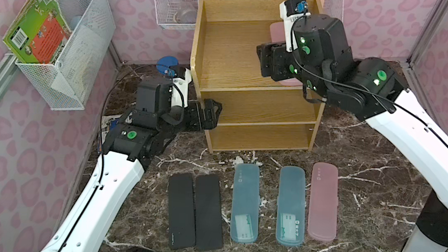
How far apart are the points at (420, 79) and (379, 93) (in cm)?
96.0
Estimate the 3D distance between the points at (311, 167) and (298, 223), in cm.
17.5
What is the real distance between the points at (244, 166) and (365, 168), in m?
0.370
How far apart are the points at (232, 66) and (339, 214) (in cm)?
50.6
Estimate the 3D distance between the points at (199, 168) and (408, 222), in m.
0.608
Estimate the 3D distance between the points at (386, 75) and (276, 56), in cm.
19.1
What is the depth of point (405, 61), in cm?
125.7
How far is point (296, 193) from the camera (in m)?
0.884
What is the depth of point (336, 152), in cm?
98.0
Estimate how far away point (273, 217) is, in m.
0.855
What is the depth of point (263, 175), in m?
0.933
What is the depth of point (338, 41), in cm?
43.9
